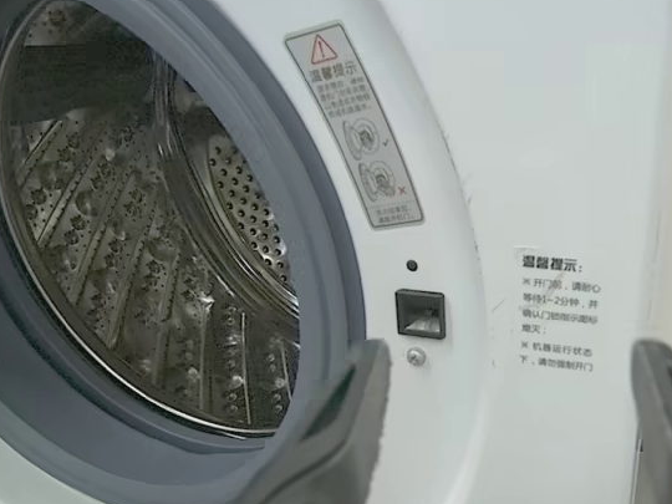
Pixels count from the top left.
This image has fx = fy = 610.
Estimate depth: the surface at (194, 140). Use centimeters. Leave out the unit. Answer: 77.4
Checking: how far is the surface at (187, 329) from the surface at (415, 219)? Use centimeters. Leave out the unit. Answer: 53.3
Locate the drum and estimate the distance from the camera (centimeters). Write "not visible" for anything that's not in the picture. Answer: (118, 230), 75.2 cm
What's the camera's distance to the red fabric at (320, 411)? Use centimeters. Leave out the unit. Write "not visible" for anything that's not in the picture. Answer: not visible
